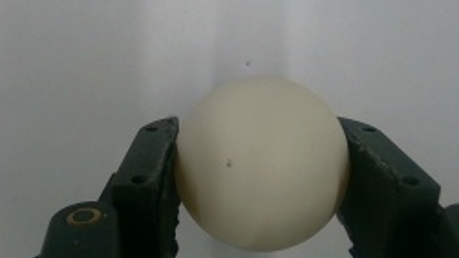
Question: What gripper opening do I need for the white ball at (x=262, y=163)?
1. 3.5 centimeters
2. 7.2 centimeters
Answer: 1.

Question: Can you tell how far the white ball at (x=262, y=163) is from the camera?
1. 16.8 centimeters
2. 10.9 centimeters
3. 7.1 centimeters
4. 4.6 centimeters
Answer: 3.

